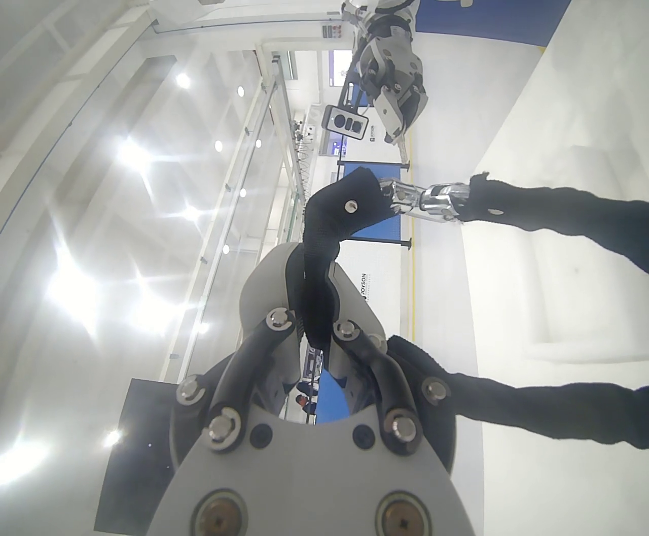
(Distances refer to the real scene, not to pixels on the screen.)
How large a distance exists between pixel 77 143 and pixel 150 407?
12.199 ft

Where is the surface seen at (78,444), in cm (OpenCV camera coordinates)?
(-328.6, 245.0, 302.1)

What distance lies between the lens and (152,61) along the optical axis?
4.142 m

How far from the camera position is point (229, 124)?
5577 millimetres

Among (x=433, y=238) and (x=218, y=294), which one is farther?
(x=218, y=294)

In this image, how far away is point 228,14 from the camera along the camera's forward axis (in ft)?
14.578

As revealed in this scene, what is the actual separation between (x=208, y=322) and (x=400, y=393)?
538.5 cm

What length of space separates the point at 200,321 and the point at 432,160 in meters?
4.593

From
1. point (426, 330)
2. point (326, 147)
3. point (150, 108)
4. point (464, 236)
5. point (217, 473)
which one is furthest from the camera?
point (326, 147)

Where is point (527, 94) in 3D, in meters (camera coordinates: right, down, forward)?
(0.409, -0.334, 0.428)

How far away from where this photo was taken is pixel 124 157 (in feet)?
12.251

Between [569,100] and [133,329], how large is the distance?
5.076 metres

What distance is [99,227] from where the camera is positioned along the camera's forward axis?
345.8cm

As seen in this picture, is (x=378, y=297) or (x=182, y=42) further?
(x=182, y=42)

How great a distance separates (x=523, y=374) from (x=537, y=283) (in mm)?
162

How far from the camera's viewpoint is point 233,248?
18.257ft

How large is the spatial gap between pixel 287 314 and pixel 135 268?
15.884 feet

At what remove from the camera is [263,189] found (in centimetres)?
642.5

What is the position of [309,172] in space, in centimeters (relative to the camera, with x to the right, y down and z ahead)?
(-15.8, -265.6, 676.8)

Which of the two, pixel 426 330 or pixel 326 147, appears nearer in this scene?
pixel 426 330

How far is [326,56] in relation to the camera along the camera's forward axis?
5544 millimetres

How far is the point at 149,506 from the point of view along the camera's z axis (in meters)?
2.349

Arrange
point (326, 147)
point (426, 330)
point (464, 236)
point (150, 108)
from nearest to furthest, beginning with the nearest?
point (464, 236) → point (426, 330) → point (150, 108) → point (326, 147)
